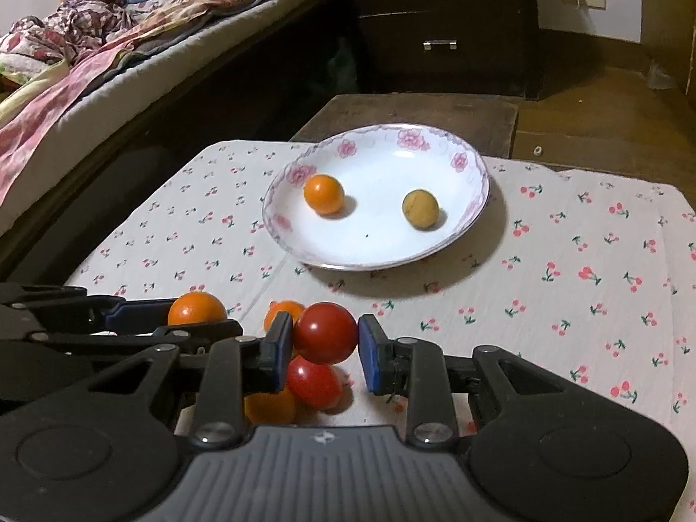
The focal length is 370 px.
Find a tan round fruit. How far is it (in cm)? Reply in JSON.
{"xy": [420, 208], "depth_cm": 27.0}
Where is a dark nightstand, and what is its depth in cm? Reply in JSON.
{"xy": [440, 8], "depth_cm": 81.8}
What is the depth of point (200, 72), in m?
0.564
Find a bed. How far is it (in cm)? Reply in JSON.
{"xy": [45, 54], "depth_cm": 47.8}
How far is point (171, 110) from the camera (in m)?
0.514
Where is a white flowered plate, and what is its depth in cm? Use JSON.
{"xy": [370, 249], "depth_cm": 28.1}
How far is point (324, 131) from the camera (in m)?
0.475
